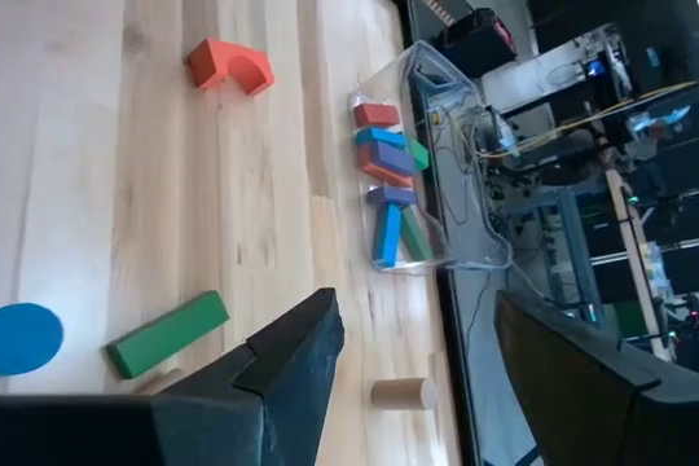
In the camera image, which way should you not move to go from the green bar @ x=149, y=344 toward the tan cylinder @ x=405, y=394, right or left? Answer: Left.
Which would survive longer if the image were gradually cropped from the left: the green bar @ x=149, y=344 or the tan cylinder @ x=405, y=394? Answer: The tan cylinder.
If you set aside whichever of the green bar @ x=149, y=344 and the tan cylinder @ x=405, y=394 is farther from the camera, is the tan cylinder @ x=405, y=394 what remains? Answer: No.
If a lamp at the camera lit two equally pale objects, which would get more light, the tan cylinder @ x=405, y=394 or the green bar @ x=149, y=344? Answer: The green bar.
